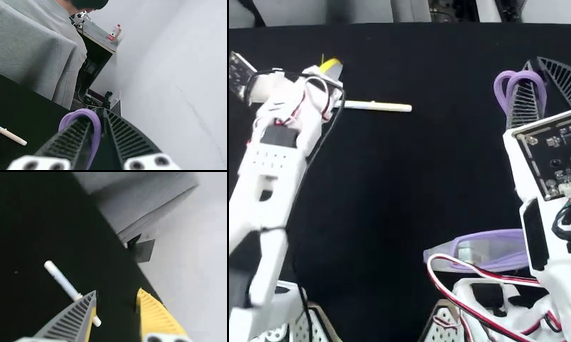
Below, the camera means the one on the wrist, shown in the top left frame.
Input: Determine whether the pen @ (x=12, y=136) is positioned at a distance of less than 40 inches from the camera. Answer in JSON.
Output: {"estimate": true}
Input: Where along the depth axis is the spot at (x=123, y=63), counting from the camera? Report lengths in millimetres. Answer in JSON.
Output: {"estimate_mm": 1795}
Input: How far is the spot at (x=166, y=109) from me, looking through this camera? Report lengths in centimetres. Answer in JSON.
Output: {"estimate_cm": 85.9}
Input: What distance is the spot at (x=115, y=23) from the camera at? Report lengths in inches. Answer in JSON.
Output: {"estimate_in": 73.8}
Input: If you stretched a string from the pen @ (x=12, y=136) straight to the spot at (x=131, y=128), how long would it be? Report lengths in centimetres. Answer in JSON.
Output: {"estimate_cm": 42.7}
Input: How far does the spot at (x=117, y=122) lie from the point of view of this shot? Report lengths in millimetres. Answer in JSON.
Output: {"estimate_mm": 113}
